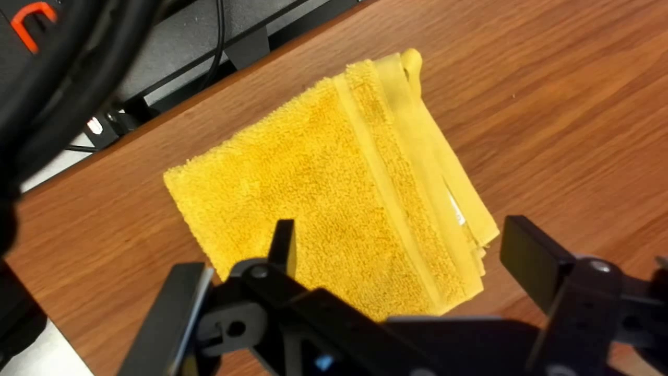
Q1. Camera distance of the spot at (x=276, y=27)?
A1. 29 centimetres.

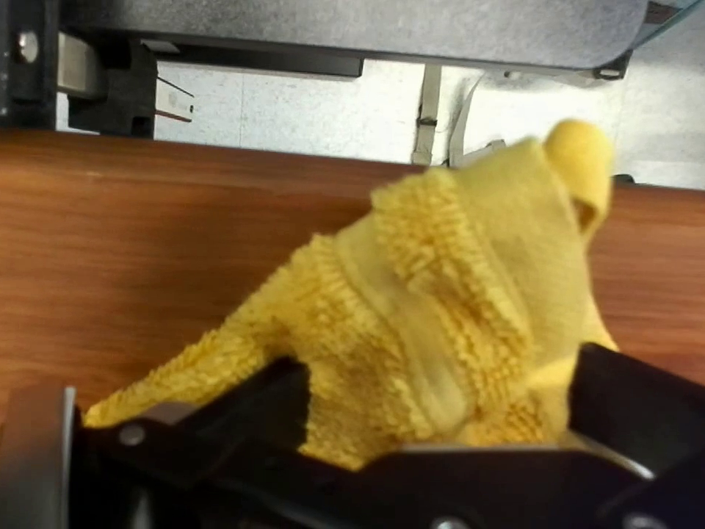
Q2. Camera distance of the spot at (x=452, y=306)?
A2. 12 centimetres.

